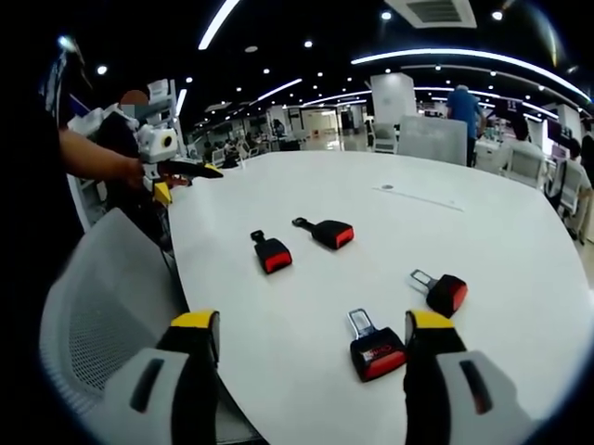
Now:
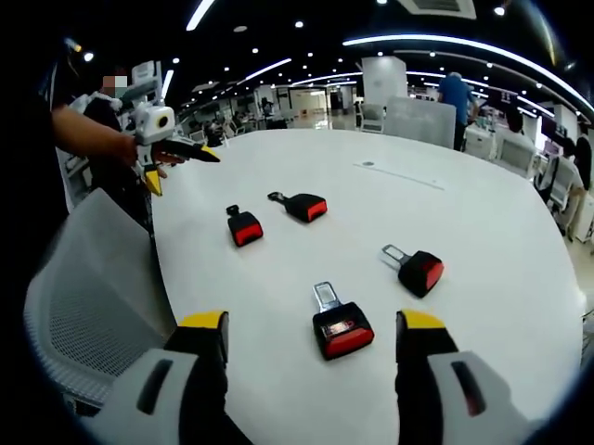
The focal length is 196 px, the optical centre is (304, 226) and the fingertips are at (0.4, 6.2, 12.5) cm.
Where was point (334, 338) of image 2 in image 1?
[373, 362]
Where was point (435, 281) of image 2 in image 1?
[460, 303]
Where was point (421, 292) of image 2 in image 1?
[448, 314]
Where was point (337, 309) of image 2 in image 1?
[373, 334]
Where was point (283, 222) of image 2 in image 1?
[310, 248]
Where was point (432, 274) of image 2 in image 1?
[457, 297]
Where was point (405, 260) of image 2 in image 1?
[432, 285]
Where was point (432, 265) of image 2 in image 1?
[458, 288]
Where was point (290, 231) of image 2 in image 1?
[319, 258]
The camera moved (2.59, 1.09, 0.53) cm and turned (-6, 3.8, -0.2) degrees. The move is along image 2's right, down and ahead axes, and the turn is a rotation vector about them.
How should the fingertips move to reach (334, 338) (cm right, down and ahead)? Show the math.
Same point in image 1: (373, 362)
Lens distortion: too large to triangulate
Depth by eye ≈ 14.5 cm
Right of the camera ≈ 2.6 cm
Down from the camera ≈ 9.5 cm
From the fingertips = (right, down, depth) − fingertips = (2.6, 9.5, 14.5) − (0.4, 6.2, 12.5) = (2.2, 3.3, 2.0) cm
Would closing now pinch that exact spot? no
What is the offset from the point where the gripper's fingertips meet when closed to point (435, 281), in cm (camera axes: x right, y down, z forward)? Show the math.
Same point in image 1: (460, 303)
Lens distortion: too large to triangulate
Depth by eye ≈ 18.4 cm
Right of the camera ≈ 15.3 cm
Down from the camera ≈ 6.4 cm
From the fingertips = (right, down, depth) − fingertips = (15.3, 6.4, 18.4) − (0.4, 6.2, 12.5) = (14.9, 0.2, 5.9) cm
Would closing now pinch that exact spot? no
